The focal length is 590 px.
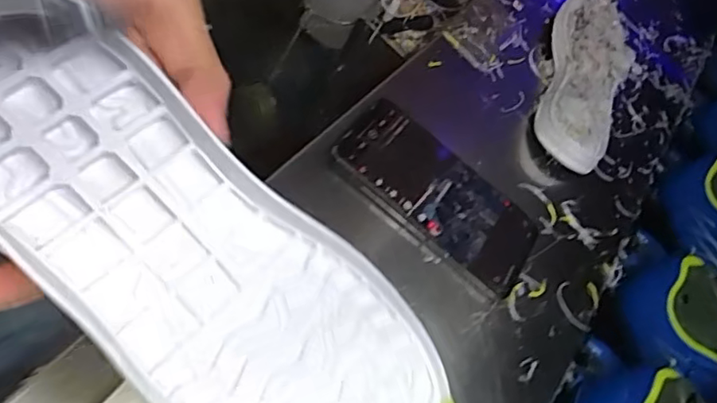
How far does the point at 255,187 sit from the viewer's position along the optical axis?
0.758 feet

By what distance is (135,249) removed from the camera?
22.0 centimetres

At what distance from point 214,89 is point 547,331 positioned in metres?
0.303

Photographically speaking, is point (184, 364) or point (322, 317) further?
point (322, 317)

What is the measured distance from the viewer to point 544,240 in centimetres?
45.4

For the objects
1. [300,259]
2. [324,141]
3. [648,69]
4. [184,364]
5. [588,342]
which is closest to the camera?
[184,364]

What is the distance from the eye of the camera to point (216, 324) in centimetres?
23.2

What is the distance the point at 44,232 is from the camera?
21.6 centimetres

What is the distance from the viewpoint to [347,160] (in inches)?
15.97

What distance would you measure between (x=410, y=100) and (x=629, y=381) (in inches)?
10.40

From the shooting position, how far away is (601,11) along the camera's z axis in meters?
0.542

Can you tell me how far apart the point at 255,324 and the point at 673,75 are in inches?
23.58

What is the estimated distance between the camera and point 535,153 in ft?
1.620

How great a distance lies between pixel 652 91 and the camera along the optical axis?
1.954 ft

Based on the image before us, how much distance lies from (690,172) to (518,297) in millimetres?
286

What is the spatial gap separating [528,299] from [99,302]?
0.299 metres

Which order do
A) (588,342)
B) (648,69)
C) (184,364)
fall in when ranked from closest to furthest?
(184,364) → (588,342) → (648,69)

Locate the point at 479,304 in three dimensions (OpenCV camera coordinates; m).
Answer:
(0.086, 0.071, 0.411)

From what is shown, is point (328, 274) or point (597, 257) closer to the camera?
point (328, 274)

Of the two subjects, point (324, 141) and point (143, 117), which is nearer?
point (143, 117)

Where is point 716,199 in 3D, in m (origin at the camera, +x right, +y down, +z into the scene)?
(0.347, 0.000, 0.522)

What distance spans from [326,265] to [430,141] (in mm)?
209

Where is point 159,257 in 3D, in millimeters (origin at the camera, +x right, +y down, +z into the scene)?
(-67, 18, 224)
